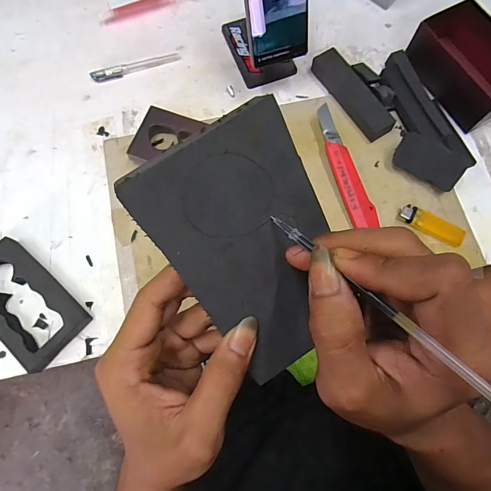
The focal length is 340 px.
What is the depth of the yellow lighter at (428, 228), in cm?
42.5
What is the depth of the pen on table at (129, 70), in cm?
50.1
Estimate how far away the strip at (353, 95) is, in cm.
47.6
